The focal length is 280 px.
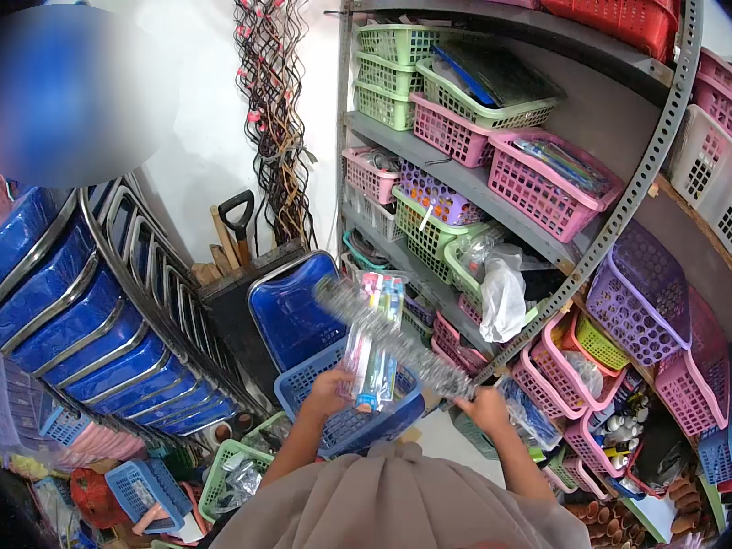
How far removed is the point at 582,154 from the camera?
0.60m

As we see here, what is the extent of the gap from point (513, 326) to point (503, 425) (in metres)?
0.24

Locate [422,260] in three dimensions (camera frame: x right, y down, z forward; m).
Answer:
(0.211, -0.052, 1.043)

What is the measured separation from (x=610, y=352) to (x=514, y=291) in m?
0.34

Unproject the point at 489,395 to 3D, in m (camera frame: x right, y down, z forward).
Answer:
(0.219, 0.219, 0.434)

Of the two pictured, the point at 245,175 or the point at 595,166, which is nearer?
the point at 595,166

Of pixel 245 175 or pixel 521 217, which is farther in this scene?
pixel 245 175

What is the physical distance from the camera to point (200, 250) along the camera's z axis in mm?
945

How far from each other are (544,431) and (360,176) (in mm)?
1162

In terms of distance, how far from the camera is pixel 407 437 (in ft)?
4.06

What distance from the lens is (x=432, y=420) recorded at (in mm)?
1231

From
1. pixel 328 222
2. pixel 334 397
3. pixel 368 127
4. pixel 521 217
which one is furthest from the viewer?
pixel 328 222

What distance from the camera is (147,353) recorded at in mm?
435

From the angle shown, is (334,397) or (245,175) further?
(245,175)

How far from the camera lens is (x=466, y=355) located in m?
0.98

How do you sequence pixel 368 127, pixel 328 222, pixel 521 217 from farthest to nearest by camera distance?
pixel 328 222, pixel 368 127, pixel 521 217

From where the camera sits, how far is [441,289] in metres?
0.98

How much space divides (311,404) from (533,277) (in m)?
0.62

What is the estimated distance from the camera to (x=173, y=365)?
51.6cm

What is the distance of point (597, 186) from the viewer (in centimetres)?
47.2

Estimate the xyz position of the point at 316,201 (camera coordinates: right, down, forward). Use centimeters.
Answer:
(-23.2, -33.9, 126.7)

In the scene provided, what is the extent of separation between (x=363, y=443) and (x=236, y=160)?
1.07 meters

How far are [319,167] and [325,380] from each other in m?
0.97
